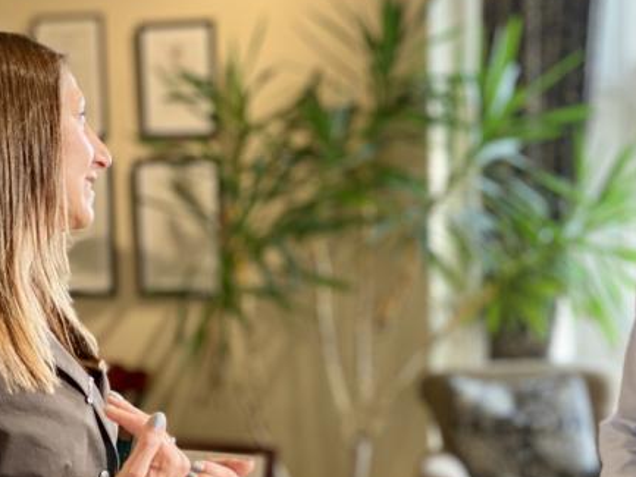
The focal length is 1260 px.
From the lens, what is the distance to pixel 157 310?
5.39 meters

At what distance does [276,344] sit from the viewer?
204 inches

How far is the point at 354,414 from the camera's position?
16.4 feet

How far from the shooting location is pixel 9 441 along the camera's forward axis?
1377 mm

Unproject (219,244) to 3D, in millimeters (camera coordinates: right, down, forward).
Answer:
(-373, 23, 4827)

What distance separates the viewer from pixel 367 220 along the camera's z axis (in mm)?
4665

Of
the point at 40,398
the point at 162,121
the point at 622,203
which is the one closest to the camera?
the point at 40,398

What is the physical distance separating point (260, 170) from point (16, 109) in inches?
129

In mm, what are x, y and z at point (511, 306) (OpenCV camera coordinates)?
(719, 251, 4632)

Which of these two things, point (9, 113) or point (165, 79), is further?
point (165, 79)

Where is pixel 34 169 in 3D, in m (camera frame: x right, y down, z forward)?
(-0.32, -0.08, 1.44)

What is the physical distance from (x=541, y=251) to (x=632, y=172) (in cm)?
55

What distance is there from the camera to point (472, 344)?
197 inches

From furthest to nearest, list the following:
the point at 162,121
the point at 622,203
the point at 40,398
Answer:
the point at 162,121 → the point at 622,203 → the point at 40,398

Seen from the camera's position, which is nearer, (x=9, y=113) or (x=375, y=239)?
(x=9, y=113)

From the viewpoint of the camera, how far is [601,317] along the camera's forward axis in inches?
177

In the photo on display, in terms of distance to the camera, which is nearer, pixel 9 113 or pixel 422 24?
pixel 9 113

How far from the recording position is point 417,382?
472cm

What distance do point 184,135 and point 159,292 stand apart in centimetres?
67

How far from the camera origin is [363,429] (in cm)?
484

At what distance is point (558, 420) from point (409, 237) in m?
0.89

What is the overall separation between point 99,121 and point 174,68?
1.36ft

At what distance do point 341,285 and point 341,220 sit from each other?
24 centimetres
